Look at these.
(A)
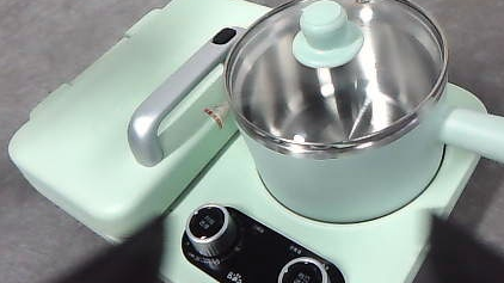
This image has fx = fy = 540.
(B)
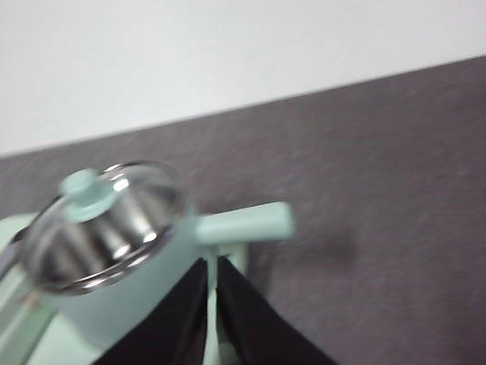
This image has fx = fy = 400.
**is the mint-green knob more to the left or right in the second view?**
left

